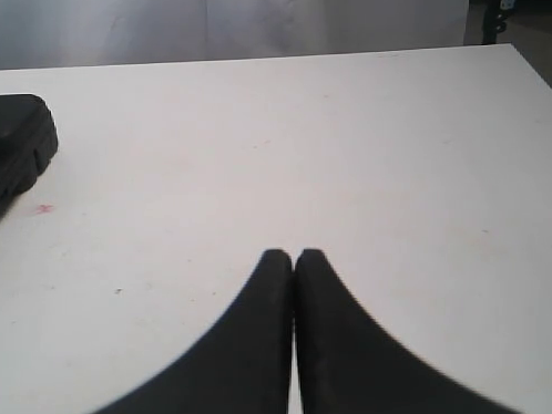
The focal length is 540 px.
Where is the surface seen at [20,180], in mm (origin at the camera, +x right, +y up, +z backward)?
(-211, 22, -459)

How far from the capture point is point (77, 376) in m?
0.323

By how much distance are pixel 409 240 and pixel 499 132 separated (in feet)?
0.595

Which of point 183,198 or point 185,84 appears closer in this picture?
point 183,198

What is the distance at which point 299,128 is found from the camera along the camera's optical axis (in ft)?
1.735

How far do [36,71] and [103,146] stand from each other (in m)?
0.238

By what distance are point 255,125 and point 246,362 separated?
47.7cm

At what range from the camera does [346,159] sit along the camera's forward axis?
1.581 feet

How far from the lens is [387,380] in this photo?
6.8 centimetres

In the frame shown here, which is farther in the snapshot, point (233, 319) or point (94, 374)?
point (94, 374)

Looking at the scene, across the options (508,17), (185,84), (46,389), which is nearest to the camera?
(46,389)

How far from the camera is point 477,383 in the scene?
0.302 metres

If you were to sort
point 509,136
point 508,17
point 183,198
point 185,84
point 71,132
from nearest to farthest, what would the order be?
point 183,198 < point 509,136 < point 71,132 < point 185,84 < point 508,17

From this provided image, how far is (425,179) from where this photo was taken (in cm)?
45.1

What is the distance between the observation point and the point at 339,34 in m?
0.817

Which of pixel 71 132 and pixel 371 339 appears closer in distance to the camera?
pixel 371 339

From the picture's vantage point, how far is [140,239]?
413mm

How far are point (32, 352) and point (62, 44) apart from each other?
1.943ft

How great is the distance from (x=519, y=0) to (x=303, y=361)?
3313 millimetres

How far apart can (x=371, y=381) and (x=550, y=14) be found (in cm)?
317.7

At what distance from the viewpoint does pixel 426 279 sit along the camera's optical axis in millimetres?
364

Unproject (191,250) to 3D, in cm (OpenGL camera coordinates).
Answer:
(-6.1, -3.1, -40.0)

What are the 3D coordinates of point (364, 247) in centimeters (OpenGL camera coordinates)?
(6.3, -2.9, -39.1)
